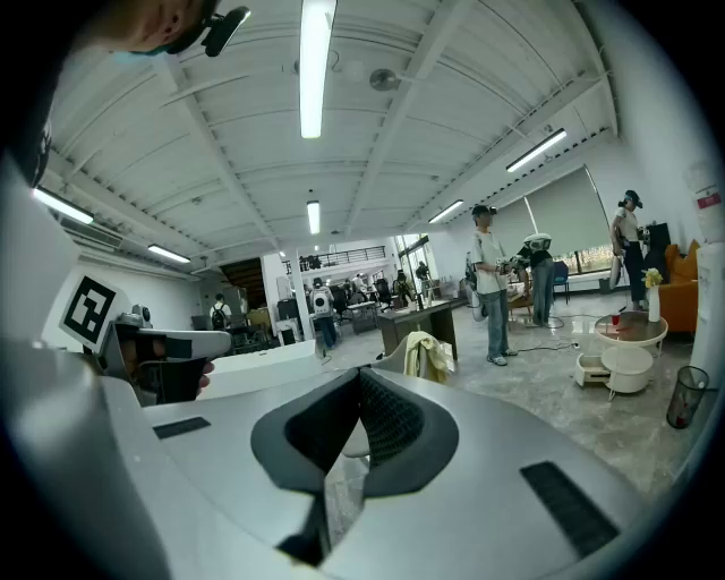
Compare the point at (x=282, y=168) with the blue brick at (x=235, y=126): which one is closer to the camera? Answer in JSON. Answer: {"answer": null}
Estimate depth: the point at (x=398, y=213). (in feet) Answer in JSON. Answer: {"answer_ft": 13.2}
From this vantage point, how far off is the point at (x=451, y=167)? (in feet) Answer in JSON. Answer: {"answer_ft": 7.9}
